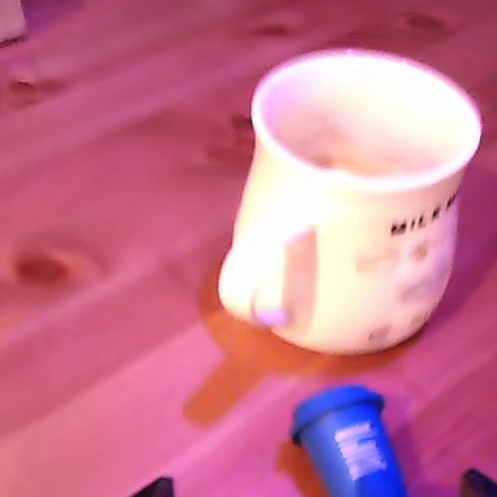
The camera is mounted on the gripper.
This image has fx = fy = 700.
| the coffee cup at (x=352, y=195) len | 11.9 cm |
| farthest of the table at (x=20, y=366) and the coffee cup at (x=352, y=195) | The table |
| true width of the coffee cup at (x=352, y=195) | 8.1 cm |
